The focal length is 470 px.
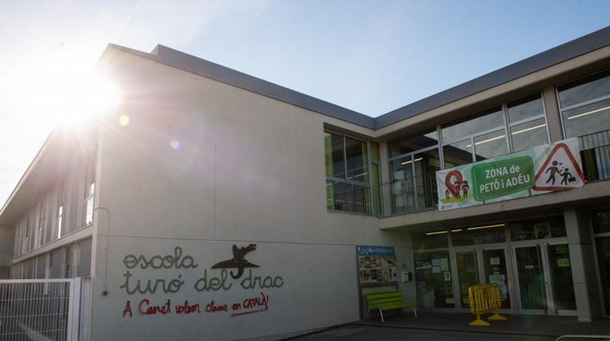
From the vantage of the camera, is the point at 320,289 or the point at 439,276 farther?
the point at 439,276

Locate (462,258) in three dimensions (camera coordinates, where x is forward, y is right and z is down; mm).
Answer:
(12516, 4209, 2350)

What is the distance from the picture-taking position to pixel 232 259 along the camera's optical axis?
941 centimetres

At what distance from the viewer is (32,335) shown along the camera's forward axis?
7.07 metres

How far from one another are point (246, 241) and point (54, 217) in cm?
826

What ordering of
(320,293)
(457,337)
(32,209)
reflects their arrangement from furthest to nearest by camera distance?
(32,209) > (320,293) > (457,337)

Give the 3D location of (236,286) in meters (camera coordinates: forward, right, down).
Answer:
(9.31, -1.37, 2.31)

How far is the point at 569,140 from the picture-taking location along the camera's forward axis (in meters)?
9.34

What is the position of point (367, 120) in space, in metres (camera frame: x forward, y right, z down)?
(13.44, 1.79, -1.44)

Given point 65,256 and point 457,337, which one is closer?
point 457,337

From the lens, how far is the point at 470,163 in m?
11.4

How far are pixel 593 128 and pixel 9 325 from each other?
1126 cm

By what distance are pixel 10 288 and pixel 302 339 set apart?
5.47 meters

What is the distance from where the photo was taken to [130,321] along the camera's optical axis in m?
7.82

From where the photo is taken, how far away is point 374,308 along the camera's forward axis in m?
11.4

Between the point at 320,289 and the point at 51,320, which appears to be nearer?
the point at 51,320

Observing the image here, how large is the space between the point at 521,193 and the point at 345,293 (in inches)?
183

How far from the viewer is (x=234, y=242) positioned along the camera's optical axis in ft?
31.3

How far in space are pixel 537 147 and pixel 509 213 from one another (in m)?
1.81

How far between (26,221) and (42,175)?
27.3 feet

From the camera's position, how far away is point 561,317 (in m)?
10.3

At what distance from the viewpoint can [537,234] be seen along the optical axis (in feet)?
36.7

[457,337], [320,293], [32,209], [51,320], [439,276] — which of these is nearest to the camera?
[51,320]
